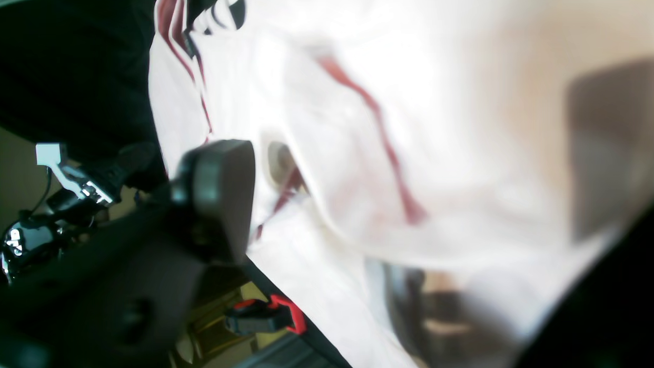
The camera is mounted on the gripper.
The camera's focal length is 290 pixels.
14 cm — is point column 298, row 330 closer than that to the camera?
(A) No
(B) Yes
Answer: A
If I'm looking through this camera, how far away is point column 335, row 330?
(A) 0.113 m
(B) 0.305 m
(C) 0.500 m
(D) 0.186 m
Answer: D
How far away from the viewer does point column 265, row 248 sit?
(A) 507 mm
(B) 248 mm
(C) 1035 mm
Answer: B
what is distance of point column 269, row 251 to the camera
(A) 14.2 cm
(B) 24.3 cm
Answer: B
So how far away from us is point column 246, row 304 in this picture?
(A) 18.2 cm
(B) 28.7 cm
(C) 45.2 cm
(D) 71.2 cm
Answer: B
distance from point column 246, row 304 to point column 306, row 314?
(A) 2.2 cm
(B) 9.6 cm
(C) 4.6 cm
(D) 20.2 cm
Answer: B
